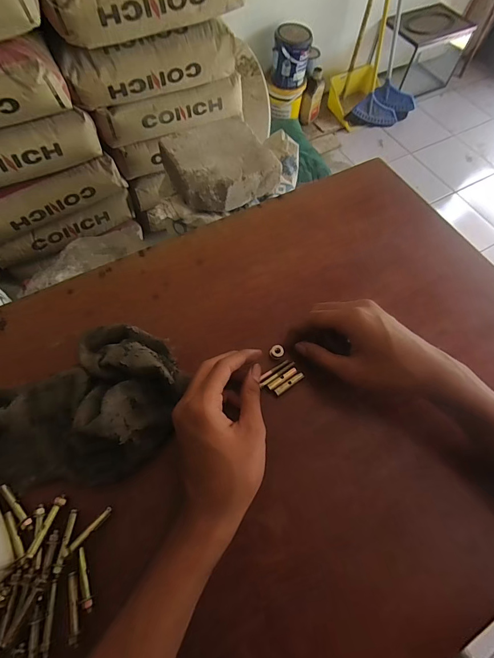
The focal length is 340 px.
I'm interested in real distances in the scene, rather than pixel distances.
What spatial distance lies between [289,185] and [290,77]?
100.4 centimetres

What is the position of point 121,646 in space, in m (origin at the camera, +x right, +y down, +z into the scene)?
(-0.082, 0.207, 0.221)

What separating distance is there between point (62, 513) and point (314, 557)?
22.1cm

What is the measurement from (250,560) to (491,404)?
0.244 meters

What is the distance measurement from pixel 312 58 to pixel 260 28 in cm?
28.0

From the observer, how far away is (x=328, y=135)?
168.0cm

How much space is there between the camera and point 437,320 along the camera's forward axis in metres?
0.410

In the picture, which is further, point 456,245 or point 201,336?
point 456,245

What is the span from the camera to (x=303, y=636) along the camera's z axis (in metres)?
0.267

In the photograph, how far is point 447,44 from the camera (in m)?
1.786

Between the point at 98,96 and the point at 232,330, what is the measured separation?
74.4cm

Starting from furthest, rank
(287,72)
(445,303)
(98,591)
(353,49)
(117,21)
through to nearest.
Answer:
(353,49)
(287,72)
(117,21)
(445,303)
(98,591)

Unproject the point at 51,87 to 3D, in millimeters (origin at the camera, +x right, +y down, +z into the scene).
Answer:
(-397, -490, 689)

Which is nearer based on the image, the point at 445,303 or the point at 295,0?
the point at 445,303

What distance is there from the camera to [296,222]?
0.464 meters

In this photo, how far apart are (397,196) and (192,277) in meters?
0.325

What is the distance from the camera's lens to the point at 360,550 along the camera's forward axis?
29.6cm

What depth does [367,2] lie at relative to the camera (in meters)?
1.451

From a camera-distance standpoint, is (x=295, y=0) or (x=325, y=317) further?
(x=295, y=0)

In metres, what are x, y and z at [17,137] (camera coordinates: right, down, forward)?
(-0.504, -0.422, 0.747)

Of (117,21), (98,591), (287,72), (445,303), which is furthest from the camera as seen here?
(287,72)

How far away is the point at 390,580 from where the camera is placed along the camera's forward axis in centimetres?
28.7

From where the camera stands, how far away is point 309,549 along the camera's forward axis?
29.6cm
